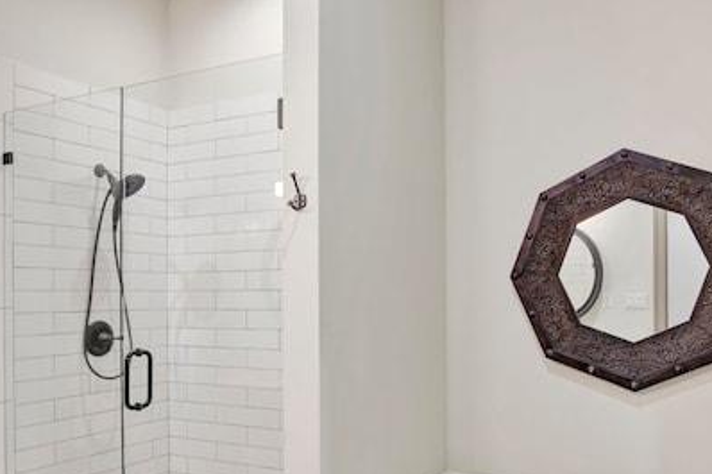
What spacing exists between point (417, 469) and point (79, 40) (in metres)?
2.35

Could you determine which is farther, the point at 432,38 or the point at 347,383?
the point at 432,38

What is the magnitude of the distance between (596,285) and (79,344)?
2049 mm

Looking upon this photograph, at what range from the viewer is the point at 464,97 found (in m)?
2.78

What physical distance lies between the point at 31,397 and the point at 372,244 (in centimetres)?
155

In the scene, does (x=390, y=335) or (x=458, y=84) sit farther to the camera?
(x=458, y=84)

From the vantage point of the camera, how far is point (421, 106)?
2.62 metres

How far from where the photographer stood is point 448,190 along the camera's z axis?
2.79 m

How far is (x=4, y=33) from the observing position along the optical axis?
2.78 m

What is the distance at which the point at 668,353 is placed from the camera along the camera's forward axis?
234 cm

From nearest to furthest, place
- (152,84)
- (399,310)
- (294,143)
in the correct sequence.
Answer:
1. (294,143)
2. (399,310)
3. (152,84)

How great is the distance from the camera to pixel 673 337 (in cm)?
233

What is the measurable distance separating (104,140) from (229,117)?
0.55 m

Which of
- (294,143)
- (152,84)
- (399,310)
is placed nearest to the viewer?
(294,143)

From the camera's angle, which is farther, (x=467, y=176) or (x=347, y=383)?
(x=467, y=176)

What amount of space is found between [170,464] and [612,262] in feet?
6.39

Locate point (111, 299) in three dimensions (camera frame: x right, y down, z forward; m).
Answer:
(-0.99, 0.26, 2.80)

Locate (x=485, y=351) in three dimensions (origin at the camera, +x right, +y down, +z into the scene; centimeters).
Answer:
(52, 46, 266)

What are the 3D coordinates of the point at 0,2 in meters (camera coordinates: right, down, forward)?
(-1.38, -0.90, 2.77)

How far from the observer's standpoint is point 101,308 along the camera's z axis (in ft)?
9.16

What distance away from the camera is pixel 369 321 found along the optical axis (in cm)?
218

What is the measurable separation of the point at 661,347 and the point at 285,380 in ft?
4.41

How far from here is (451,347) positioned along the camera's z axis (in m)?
2.73
